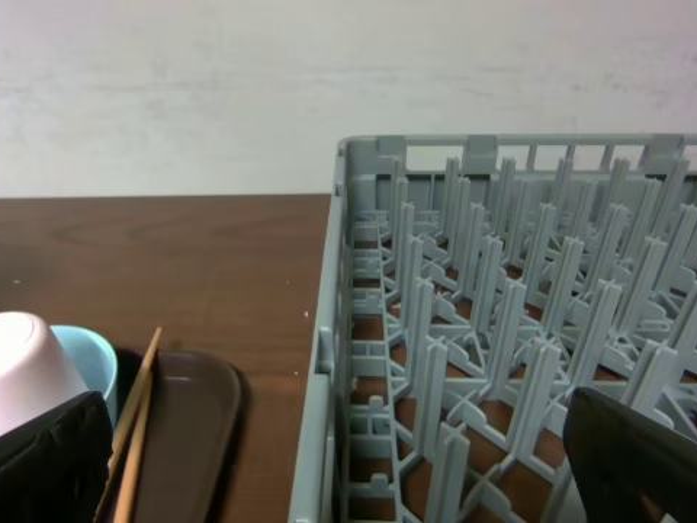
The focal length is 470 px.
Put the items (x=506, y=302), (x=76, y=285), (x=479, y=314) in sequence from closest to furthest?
1. (x=506, y=302)
2. (x=479, y=314)
3. (x=76, y=285)

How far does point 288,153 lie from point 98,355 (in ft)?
1.191

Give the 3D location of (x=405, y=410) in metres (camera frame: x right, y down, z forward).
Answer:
(0.035, 0.093, 0.296)

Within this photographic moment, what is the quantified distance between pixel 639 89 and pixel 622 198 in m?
0.195

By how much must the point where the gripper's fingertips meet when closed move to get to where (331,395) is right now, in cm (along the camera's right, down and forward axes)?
(-0.3, 2.2, 10.3)

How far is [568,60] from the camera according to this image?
0.534 meters

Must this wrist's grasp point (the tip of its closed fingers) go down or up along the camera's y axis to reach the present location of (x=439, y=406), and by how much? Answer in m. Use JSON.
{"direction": "down", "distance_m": 0.041}

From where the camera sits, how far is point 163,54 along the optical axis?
1.735ft

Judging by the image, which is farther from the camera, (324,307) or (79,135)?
(79,135)

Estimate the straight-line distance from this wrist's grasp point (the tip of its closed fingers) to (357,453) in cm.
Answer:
18.5

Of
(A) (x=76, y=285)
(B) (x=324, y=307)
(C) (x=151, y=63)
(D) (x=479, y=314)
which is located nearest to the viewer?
(B) (x=324, y=307)

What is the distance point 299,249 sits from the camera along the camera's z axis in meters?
0.496

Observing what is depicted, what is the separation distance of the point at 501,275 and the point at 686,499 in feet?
0.909

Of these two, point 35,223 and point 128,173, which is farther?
point 128,173

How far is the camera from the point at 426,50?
1.734 ft

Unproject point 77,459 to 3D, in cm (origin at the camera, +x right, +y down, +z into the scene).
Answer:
(-4.8, 3.5, 8.2)

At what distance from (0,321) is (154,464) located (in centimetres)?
11.8

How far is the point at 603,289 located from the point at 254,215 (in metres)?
0.394

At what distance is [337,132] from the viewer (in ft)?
1.894

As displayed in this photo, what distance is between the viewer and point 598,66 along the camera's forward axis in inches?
21.15

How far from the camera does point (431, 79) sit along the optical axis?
54.4cm

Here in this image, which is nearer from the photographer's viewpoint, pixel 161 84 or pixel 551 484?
pixel 551 484

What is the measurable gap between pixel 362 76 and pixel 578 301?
0.343 m

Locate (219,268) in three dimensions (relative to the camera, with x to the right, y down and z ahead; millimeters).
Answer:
(-128, 6, 462)

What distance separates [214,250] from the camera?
0.494 metres

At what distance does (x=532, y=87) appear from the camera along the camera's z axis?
0.549 meters

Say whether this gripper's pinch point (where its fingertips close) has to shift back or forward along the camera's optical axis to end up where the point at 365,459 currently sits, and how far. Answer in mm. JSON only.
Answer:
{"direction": "forward", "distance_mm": 166}
